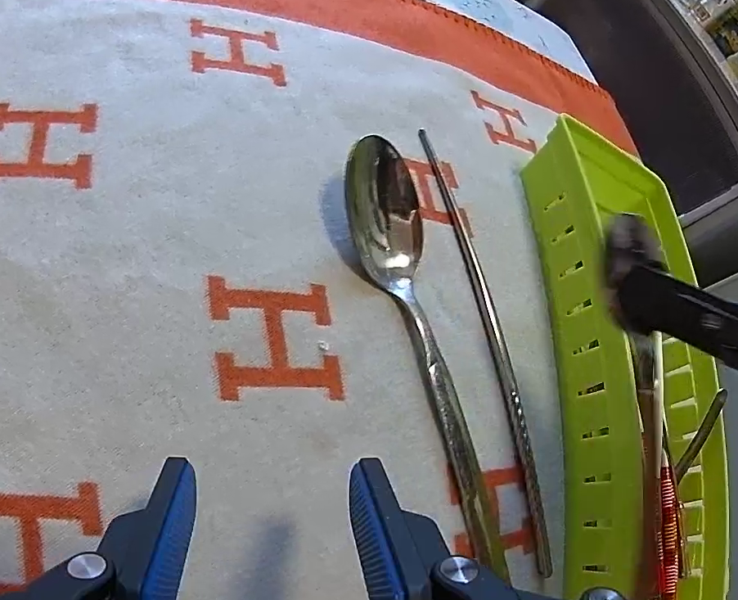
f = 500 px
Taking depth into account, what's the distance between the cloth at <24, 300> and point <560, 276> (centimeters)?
24.4cm

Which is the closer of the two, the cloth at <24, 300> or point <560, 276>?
The cloth at <24, 300>

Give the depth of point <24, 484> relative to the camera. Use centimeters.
11.8cm

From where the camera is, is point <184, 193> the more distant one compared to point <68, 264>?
Yep

